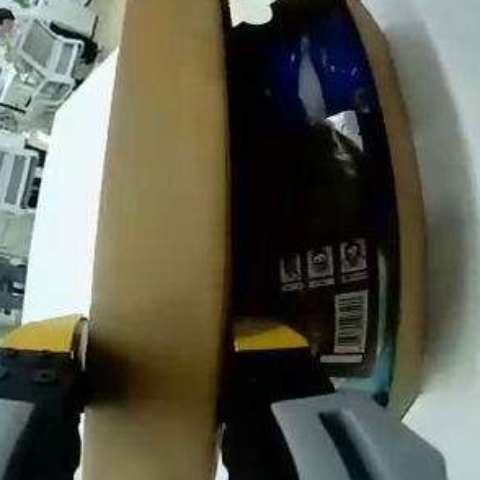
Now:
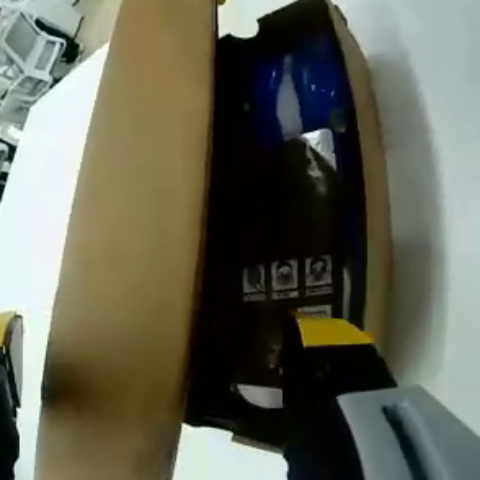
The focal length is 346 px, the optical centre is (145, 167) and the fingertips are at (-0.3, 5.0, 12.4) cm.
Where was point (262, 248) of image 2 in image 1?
[292, 238]
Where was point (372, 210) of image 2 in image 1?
[401, 190]
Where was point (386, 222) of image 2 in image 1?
[417, 202]
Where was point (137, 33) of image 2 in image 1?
[145, 35]
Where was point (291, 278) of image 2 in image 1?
[327, 265]
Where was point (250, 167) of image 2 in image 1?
[277, 155]
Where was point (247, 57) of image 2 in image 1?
[263, 44]
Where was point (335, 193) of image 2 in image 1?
[362, 175]
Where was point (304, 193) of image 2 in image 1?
[332, 177]
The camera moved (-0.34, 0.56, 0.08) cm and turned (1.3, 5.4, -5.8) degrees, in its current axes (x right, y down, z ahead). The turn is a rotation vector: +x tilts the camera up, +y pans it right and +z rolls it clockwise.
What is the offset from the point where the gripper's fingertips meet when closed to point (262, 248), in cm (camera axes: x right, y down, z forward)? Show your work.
In image 1: (292, 238)
Lens distortion: too large to triangulate
Depth ≈ 20.7 cm
Right of the camera ≈ 7.4 cm
Down from the camera ≈ 5.2 cm
Offset = (right, down, depth) - fingertips = (7.4, 5.2, 20.7) - (-0.3, 5.0, 12.4) = (7.7, 0.2, 8.3) cm
Would the fingertips close on that exact spot? no
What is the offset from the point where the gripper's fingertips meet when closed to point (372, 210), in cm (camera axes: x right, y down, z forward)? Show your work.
In image 1: (401, 190)
Lens distortion: too large to triangulate
Depth ≈ 16.6 cm
Right of the camera ≈ 12.9 cm
Down from the camera ≈ 2.4 cm
Offset = (right, down, depth) - fingertips = (12.9, 2.4, 16.6) - (-0.3, 5.0, 12.4) = (13.2, -2.6, 4.2) cm
Would the fingertips close on that exact spot? no
